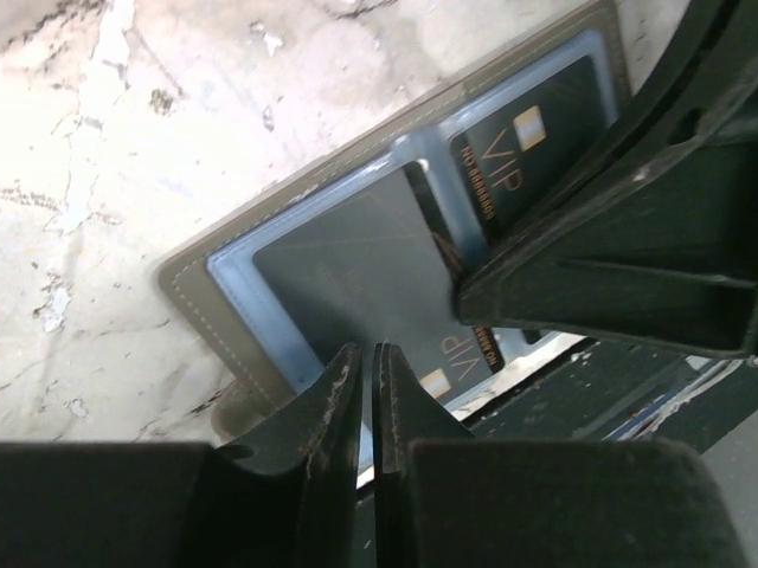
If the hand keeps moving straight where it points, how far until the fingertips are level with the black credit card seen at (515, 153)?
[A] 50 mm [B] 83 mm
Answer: [A]
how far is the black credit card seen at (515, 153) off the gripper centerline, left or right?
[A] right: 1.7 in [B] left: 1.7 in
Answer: [A]
